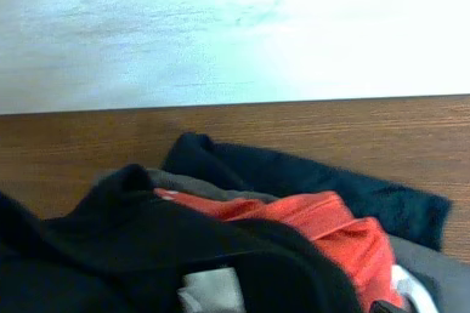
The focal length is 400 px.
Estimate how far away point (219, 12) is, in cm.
27.6
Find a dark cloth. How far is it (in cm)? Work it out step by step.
Location: (242, 168)
Endpoints: (173, 146), (442, 224)
Apparent span = √((442 - 173)² + (224 - 146)²) = 280 px
Physical span ≈ 22.6 cm
Distance from the camera = focal length × physical span / apparent span = 400 × 22.6 / 280 = 32.3 cm
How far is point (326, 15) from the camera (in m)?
0.270
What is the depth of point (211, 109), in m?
0.393
